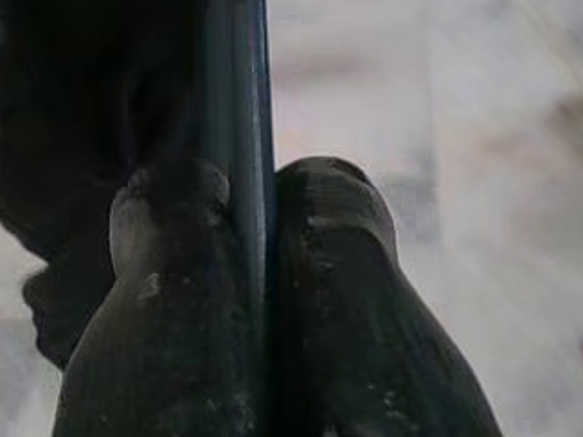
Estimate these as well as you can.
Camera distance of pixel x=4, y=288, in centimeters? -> 79.0 cm.
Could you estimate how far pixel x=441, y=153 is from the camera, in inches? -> 37.9 in.
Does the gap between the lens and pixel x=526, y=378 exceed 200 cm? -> No.
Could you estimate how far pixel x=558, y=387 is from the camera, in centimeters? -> 90.9 cm.
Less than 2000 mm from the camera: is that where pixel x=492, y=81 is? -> Yes.
